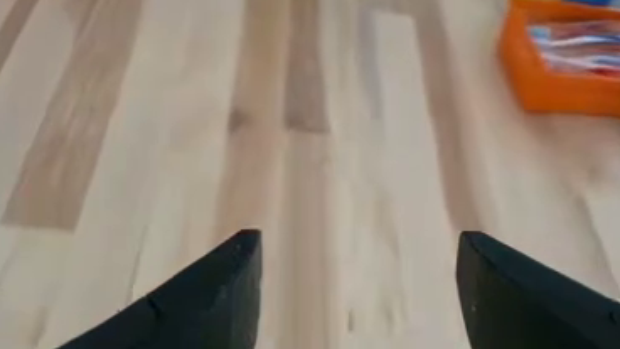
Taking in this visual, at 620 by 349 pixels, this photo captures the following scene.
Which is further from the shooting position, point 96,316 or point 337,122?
point 337,122

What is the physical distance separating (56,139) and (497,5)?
494 millimetres

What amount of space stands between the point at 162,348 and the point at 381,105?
43.9 cm

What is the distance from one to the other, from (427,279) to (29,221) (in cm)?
26.8

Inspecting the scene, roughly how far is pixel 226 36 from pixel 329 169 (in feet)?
0.540

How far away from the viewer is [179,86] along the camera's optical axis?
1.458ft

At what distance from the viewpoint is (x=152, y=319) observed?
0.225ft

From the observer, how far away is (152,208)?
0.373 metres

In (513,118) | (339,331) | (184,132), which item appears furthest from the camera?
(513,118)

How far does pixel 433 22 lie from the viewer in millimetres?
579

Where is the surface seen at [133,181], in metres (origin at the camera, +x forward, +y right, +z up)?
(0.383, -0.123, -0.005)

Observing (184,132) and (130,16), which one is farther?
(130,16)

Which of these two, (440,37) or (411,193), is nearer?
(411,193)

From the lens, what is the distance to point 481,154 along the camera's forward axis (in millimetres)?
476

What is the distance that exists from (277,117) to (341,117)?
5.6 centimetres

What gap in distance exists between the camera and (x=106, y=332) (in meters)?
0.065

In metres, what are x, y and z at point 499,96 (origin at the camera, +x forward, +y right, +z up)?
(0.528, 0.183, 0.075)

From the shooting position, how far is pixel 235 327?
8.4cm

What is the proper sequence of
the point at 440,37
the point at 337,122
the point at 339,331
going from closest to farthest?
the point at 339,331 < the point at 337,122 < the point at 440,37

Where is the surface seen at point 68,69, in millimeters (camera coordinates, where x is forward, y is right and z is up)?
(429, -191, 83)

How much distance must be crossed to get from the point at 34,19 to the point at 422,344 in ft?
1.308

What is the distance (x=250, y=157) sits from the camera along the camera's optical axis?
418mm

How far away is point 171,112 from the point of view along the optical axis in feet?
1.400
